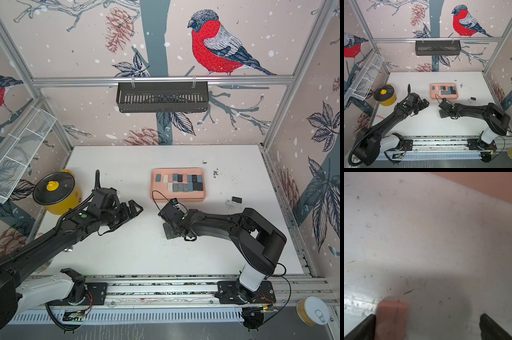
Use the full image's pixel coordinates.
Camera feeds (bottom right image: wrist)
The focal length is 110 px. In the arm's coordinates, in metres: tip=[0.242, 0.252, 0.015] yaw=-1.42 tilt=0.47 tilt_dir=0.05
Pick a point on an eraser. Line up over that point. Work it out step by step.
Eraser: at (392, 323)
Where the gripper would land: (428, 315)
Error right in the image ≈ -0.030 m
Error up in the image ≈ 0.002 m
Image right, in the arm's axes = (cos(yaw), sin(yaw)) = (cos(-1.42), sin(-1.42)) = (0.150, -0.989)
Image up, in the arm's axes = (-sin(yaw), cos(yaw)) = (0.989, 0.150)
Move = error right * image right + error up * image up = -0.030 * (0.150, -0.989) + 0.002 * (0.989, 0.150) = (-0.003, 0.030) m
Goal = tip + move = (0.242, 0.252) + (-0.003, 0.030) = (0.239, 0.282) m
Distance to move = sqrt((-0.003)^2 + 0.030^2) = 0.030 m
Lined up before moving (within 0.02 m)? 0.030 >= 0.02, so no
